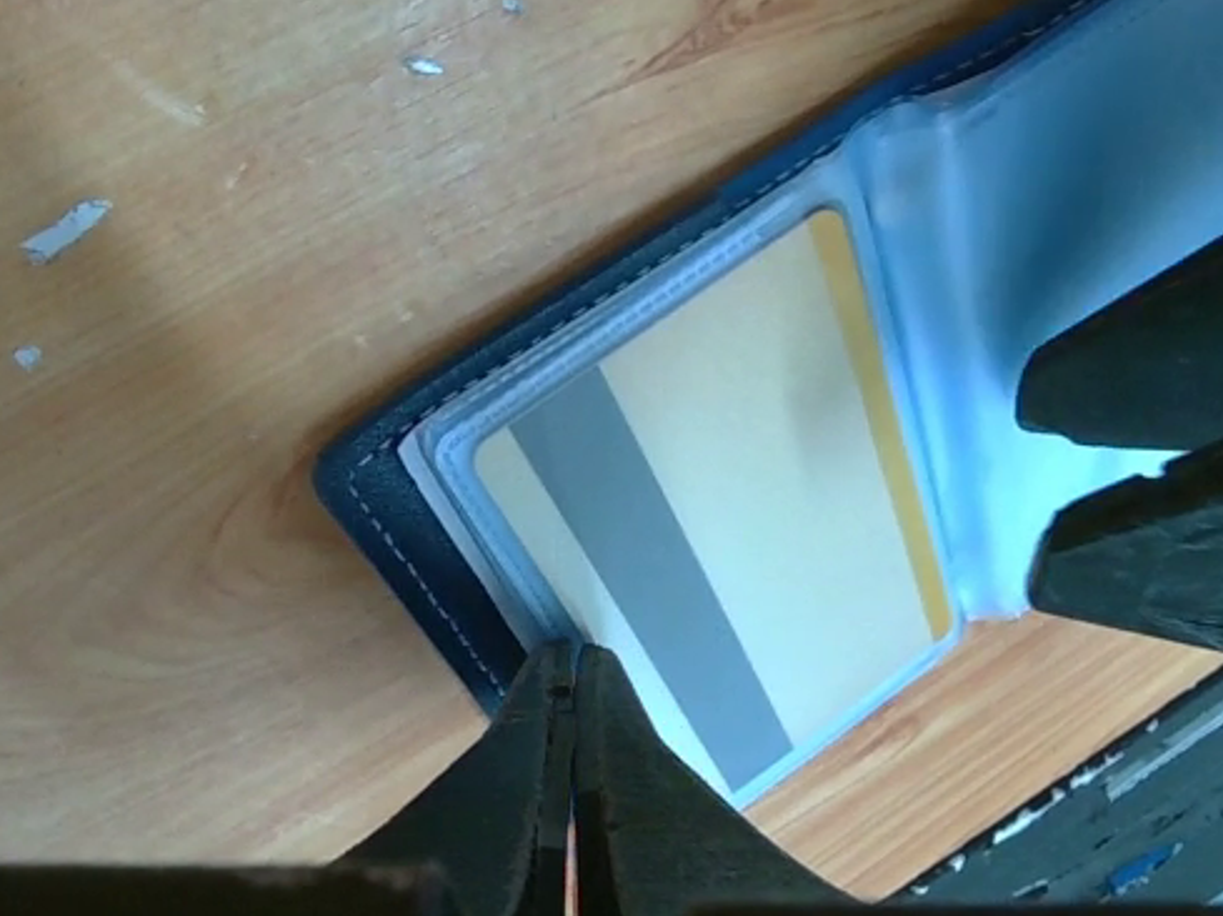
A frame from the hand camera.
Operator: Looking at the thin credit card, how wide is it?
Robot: Close to 5.4 centimetres.
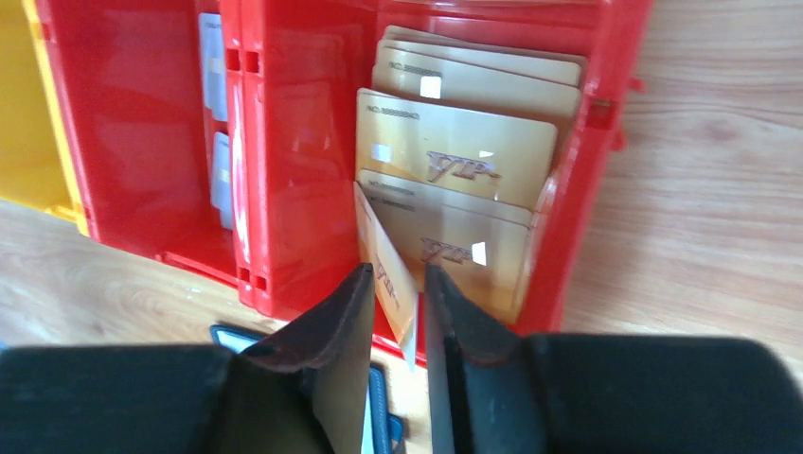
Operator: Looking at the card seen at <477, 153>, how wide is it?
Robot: Close to 3.5 centimetres.
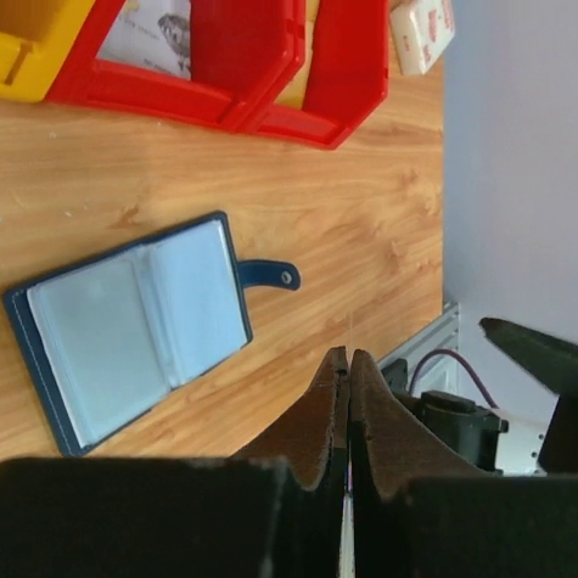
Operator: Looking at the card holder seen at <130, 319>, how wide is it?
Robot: Close to 9.9 centimetres.
